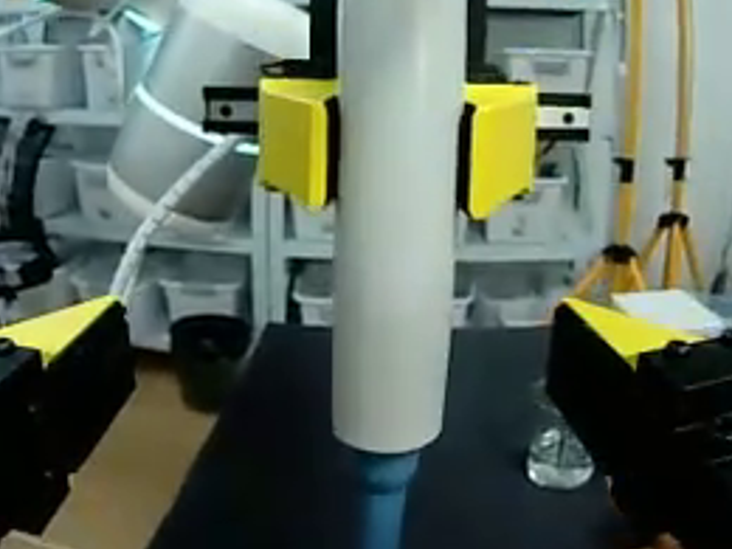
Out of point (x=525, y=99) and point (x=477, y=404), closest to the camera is point (x=525, y=99).
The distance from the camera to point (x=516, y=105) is 12.1 centimeters.
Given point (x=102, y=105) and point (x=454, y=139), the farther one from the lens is point (x=102, y=105).
